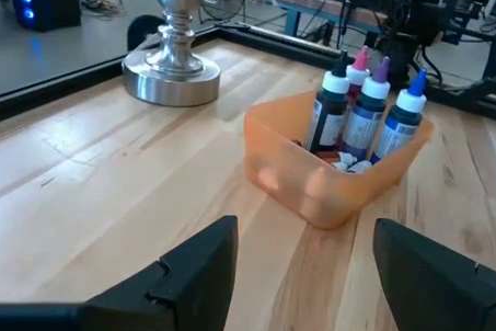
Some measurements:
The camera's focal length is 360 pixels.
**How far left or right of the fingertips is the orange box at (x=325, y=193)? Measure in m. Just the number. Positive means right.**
0.028

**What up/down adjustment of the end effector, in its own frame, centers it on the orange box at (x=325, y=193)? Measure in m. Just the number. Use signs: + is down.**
0.063

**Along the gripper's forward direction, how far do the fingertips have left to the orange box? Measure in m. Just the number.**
0.183

